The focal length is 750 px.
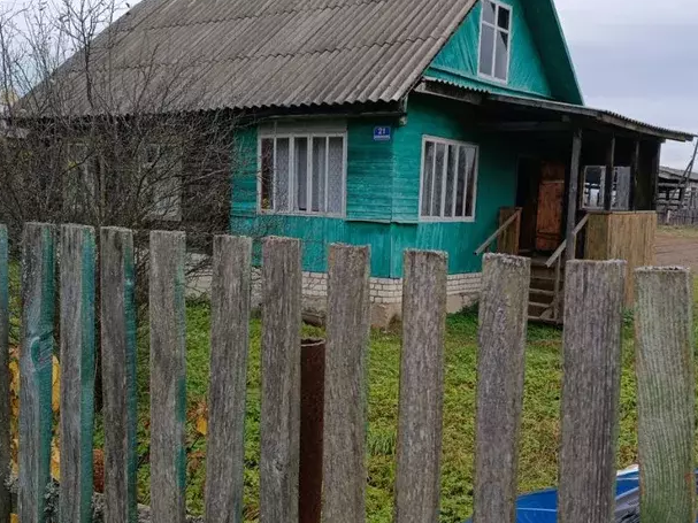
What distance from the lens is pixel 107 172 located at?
240 inches

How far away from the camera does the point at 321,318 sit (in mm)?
10399

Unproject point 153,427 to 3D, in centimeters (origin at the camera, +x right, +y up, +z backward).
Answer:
(-43, -36, -162)

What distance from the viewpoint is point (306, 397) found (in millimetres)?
1460

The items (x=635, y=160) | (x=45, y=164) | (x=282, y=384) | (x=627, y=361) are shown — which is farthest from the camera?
(x=635, y=160)

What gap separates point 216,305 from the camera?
152 cm

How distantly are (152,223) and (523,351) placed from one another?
6134 millimetres

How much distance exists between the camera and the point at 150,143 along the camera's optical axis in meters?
6.61

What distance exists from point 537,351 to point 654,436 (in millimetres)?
9180

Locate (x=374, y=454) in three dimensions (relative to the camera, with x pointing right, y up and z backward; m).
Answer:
(0.20, -1.50, -5.77)

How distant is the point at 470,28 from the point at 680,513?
13.0 meters

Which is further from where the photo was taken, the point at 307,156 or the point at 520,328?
the point at 307,156

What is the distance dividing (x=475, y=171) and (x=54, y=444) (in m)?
10.6

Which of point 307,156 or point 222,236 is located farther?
point 307,156

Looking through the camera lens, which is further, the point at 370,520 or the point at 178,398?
the point at 370,520

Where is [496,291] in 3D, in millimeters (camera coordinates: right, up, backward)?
(231, -47, -1177)

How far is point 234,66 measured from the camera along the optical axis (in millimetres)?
13871

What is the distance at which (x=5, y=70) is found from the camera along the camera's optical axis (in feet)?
22.8

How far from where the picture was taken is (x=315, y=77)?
12352 mm

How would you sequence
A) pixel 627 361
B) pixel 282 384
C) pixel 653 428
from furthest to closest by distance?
1. pixel 627 361
2. pixel 282 384
3. pixel 653 428

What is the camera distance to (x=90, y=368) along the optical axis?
1720 millimetres

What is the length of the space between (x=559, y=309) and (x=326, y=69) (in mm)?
5463

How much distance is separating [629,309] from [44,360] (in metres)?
11.2
